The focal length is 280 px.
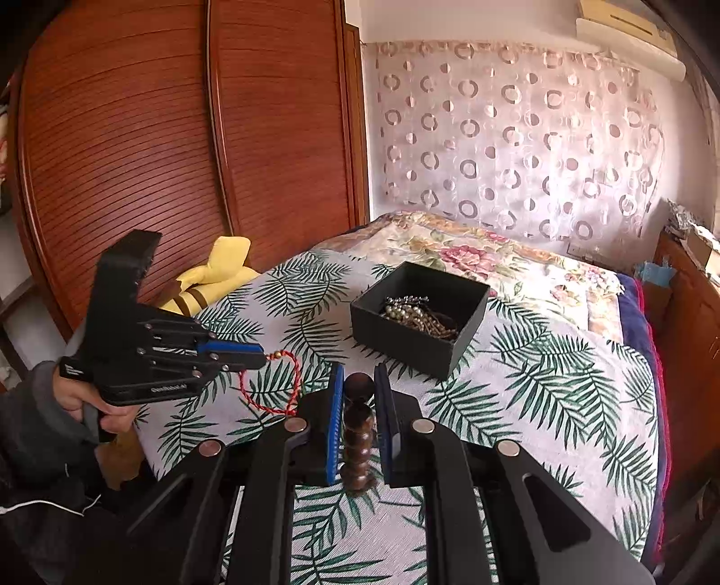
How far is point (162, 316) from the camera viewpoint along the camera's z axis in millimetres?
213

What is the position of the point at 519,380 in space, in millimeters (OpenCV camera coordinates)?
(182, 86, 268)

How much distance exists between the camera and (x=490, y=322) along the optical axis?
35.3 cm

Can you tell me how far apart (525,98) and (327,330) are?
2.059 meters

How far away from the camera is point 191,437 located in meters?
0.233

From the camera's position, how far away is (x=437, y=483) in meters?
0.057

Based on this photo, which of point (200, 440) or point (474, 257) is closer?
point (200, 440)

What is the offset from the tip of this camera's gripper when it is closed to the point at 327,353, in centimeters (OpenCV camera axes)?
(-3.8, 2.3, 20.5)

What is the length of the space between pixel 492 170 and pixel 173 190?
1.971 meters

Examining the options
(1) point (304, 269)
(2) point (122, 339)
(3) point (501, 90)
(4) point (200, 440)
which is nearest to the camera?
(2) point (122, 339)

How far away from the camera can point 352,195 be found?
4.721ft

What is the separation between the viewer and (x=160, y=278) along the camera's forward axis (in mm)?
777

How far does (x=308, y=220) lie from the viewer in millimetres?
1241

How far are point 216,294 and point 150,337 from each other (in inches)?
21.30

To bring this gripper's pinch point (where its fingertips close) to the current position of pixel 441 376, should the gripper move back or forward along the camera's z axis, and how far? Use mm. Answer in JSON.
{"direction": "forward", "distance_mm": 149}

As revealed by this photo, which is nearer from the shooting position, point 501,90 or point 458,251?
point 458,251

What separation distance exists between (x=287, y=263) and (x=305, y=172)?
0.774 meters

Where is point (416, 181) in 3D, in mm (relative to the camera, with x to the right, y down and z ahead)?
(485, -1020, 2109)

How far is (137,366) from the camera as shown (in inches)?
5.75

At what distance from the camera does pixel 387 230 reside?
132.0 cm

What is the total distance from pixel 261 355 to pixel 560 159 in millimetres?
2110

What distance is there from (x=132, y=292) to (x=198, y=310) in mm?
568

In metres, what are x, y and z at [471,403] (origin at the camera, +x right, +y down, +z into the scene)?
(0.116, 0.102, 0.255)

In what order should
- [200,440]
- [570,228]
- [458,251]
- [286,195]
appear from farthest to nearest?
1. [570,228]
2. [458,251]
3. [286,195]
4. [200,440]

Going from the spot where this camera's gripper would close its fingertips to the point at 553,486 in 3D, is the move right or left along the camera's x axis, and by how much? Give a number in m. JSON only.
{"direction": "right", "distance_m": 0.051}

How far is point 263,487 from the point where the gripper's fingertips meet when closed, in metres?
0.079

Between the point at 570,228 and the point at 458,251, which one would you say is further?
the point at 570,228
